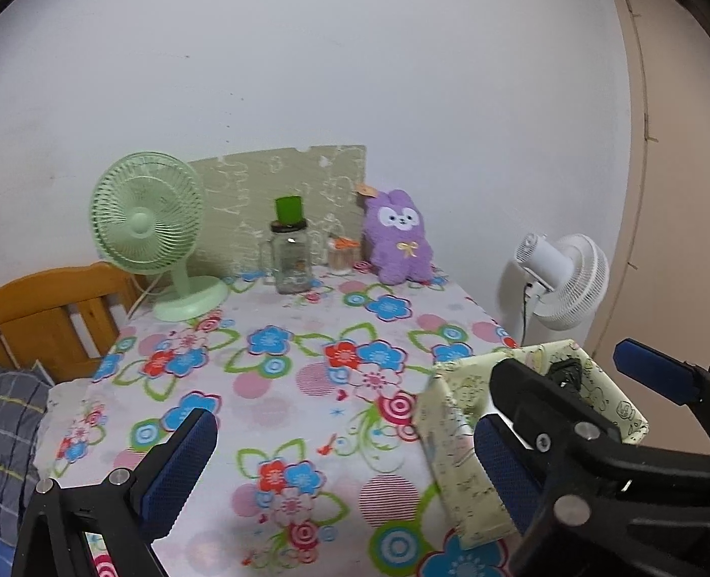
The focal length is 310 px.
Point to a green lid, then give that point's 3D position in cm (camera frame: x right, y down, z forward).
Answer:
(290,211), at (-11.9, -14.6, 56.0)

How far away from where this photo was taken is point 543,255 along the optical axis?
693 mm

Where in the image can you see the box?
(461, 474)

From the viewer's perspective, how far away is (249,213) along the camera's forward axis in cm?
66.7

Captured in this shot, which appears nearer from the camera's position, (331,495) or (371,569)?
(371,569)

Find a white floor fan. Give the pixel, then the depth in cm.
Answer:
[567,282], 70.1 cm

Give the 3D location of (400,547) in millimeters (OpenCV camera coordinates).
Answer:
(42, 220, 196)

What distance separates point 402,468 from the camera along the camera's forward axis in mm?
275

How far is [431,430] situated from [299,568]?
0.176 m

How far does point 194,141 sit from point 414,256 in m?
0.543

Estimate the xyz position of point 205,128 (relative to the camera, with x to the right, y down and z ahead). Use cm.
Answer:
(-31.8, -35.8, 55.8)

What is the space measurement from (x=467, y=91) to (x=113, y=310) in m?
1.084

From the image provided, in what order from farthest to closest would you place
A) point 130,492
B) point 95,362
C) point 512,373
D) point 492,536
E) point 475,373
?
point 95,362 > point 475,373 > point 492,536 > point 512,373 > point 130,492

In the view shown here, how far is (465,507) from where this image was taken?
18.3cm

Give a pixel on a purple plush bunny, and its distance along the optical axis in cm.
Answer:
(399, 237), 64.1 cm

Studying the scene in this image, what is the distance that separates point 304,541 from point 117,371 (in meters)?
0.408

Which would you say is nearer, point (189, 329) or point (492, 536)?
point (492, 536)

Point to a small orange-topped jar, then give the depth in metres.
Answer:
(342,254), 0.673 metres

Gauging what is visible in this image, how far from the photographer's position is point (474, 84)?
25.04 inches

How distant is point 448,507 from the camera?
0.715 feet

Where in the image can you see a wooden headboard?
(48,313)

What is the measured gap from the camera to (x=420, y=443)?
11.93 inches

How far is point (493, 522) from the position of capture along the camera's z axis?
0.150 meters
